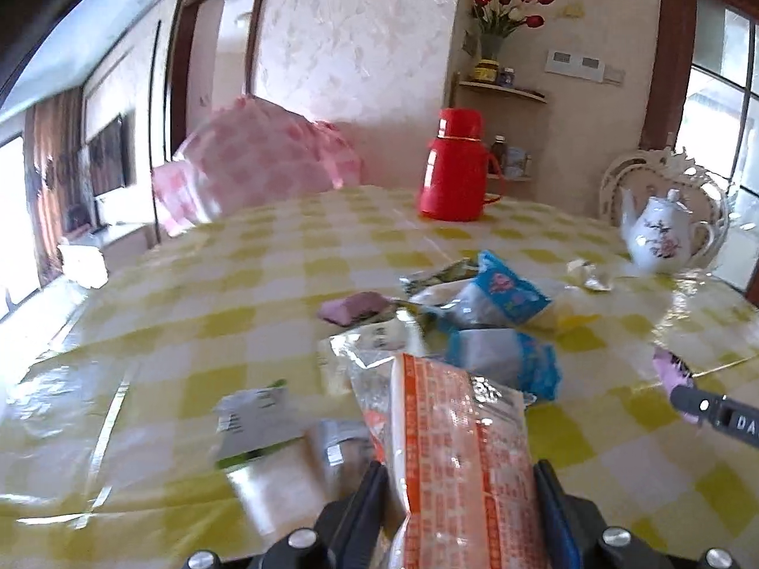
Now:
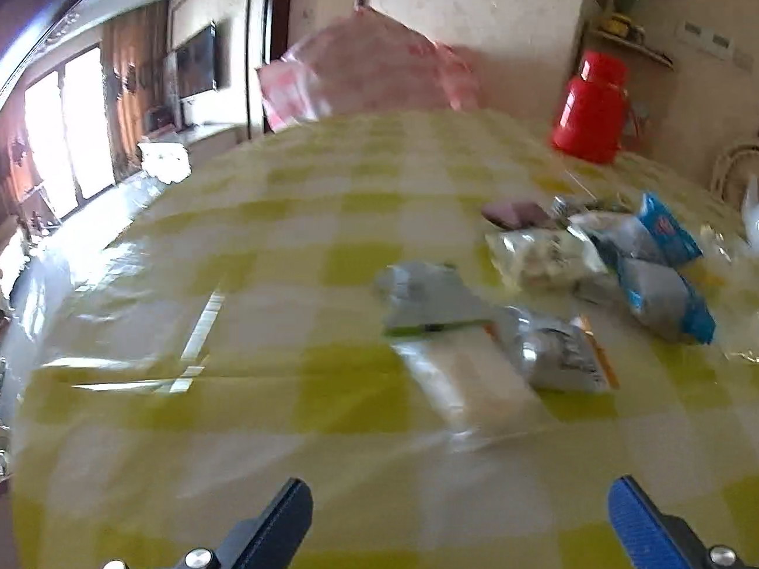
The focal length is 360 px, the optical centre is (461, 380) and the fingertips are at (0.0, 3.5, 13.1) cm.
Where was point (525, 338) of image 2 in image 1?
[329, 452]
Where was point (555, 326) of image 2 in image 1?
[357, 434]
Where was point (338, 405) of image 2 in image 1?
[191, 531]
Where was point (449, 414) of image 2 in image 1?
[265, 534]
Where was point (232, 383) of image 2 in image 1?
[117, 518]
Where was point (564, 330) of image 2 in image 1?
[366, 436]
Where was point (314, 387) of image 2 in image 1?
[174, 517]
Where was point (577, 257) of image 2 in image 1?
[403, 345]
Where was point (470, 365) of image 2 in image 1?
[277, 488]
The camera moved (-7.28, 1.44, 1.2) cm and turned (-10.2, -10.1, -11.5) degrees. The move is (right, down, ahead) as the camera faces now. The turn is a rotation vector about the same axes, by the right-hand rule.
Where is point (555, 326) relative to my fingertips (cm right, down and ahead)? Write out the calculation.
In image 1: (357, 434)
Lens distortion: small
Without the rotation = (357, 434) rotated by (10.2, 10.1, 11.5) degrees = (421, 354)
Disparity in x = 421 - 555 = -134 px
Pixels from centre = 421 - 461 = -40 px
Depth = (focal length × move right - pixels from centre × move ahead) / disparity = (360 × (-7.28) - (-40) × 1.2) / (-134) = (-2620.8 - (-48)) / (-134) = -2572.8 / (-134) = 19.2 cm
Right of the camera ≈ 5.2 cm
Down from the camera ≈ -3.0 cm
From the fingertips = (right, down, depth) - fingertips = (5.2, -3.0, 19.2) - (0.0, 3.5, 13.1) = (5.2, -6.5, 6.1) cm
If I closed now, would that point be between the fingertips? no
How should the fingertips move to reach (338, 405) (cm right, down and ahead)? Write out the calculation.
In image 1: (191, 531)
Lens distortion: too large to triangulate
Depth by eye ≈ 16.7 cm
Right of the camera ≈ -6.0 cm
Down from the camera ≈ 1.2 cm
From the fingertips = (right, down, depth) - fingertips = (-6.0, 1.2, 16.7) - (0.0, 3.5, 13.1) = (-6.0, -2.3, 3.6) cm
If I closed now, would that point be between the fingertips? no
